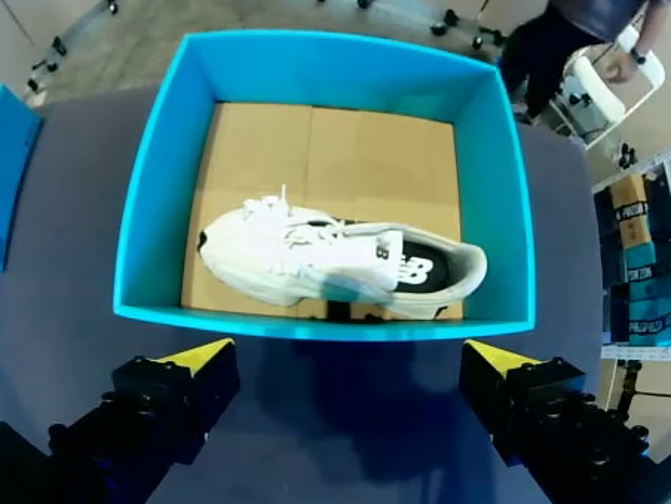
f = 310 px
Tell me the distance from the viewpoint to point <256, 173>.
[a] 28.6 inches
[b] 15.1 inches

b

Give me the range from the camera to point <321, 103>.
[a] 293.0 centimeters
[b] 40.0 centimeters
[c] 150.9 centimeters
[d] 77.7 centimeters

b

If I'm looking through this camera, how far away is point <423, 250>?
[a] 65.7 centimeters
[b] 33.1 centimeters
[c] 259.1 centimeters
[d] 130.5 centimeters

b

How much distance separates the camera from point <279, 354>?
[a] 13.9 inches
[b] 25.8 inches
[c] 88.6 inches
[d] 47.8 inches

a

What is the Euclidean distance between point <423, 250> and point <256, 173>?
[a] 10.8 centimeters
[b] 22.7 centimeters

b

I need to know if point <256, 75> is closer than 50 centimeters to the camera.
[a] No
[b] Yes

b

